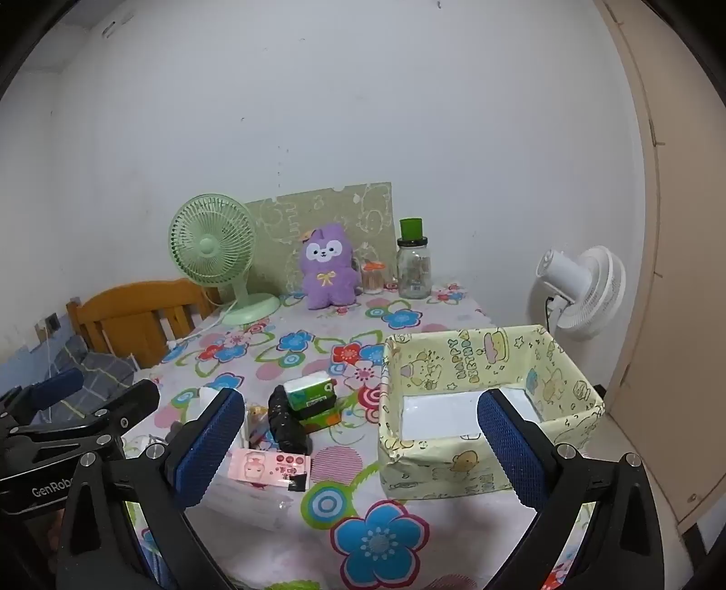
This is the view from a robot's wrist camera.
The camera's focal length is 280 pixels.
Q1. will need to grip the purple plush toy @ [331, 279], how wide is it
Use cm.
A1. about 12.8 cm

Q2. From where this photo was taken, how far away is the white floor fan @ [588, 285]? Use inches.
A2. about 22.6 in

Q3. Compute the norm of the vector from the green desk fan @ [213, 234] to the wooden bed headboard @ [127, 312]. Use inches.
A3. about 26.3 in

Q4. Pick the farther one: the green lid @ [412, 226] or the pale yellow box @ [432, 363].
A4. the green lid

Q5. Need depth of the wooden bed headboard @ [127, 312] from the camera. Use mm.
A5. about 799 mm

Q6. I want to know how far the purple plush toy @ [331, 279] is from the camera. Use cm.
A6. about 65.7 cm

